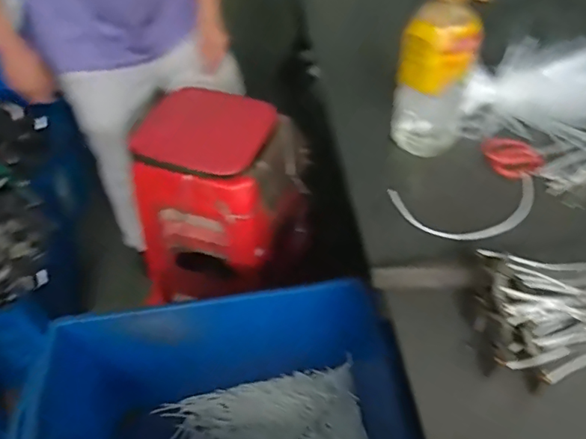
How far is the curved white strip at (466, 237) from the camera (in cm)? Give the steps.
Opposite edges: (392, 204), (535, 190)
Actual size ≈ 24.4 cm
Size in the image = sqrt((535 - 392)^2 + (204 - 190)^2) = 144 px
Focal length ≈ 510 px
Distance = focal length * actual size / size in the image = 510 * 24.4 / 144 = 86.4 cm
